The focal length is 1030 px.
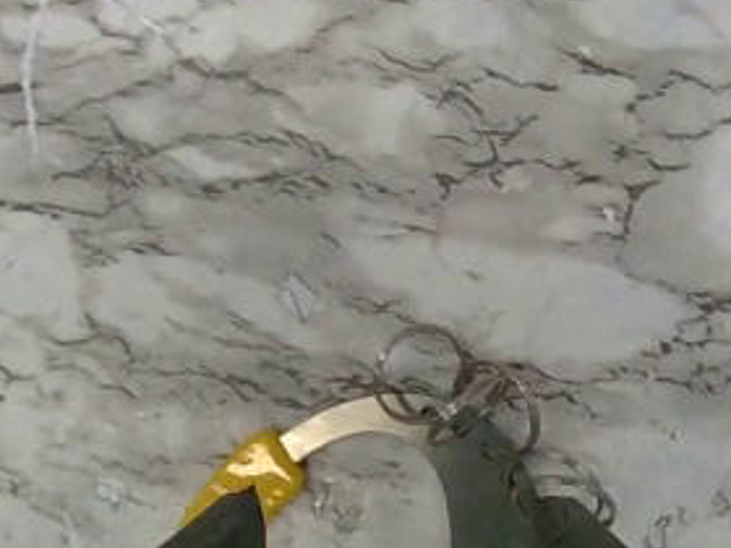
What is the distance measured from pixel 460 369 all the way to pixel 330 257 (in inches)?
1.55

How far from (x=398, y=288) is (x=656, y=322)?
58 mm

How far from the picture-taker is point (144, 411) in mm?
251

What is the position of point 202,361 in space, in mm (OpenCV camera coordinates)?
(-38, 21, 247)

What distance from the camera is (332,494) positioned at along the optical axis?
24.2cm

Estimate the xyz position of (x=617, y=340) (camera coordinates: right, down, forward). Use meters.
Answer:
(0.056, 0.015, 0.226)

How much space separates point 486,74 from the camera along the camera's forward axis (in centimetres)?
22.9

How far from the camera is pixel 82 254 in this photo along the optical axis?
252 mm

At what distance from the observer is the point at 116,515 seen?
0.254 meters

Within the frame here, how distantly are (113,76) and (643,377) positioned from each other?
139mm

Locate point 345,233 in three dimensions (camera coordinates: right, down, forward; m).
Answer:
(-0.004, -0.009, 0.238)

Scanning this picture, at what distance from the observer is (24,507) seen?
0.850ft

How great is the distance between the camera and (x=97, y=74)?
248 mm

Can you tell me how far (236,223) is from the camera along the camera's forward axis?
24.3 centimetres

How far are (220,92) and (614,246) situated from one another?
96mm

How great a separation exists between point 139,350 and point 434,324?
72mm

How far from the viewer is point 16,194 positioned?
0.254 meters

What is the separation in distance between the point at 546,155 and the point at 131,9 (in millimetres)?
100
